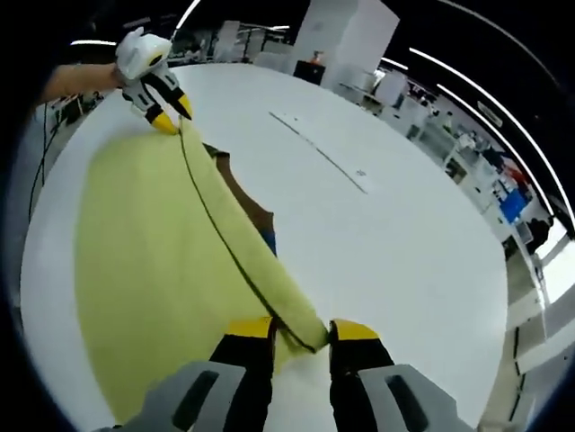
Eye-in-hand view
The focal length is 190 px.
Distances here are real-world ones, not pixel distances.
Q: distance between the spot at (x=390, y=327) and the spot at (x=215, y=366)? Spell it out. sixteen centimetres
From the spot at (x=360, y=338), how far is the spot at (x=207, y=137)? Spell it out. thirty-two centimetres
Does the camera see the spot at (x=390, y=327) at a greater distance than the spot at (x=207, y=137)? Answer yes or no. no
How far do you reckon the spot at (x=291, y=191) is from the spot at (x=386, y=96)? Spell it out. two hundred thirty-five centimetres
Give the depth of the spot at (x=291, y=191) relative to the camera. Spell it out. twenty-two centimetres
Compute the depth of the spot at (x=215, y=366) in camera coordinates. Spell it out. five centimetres
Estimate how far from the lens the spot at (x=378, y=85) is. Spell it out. one hundred sixty-five centimetres
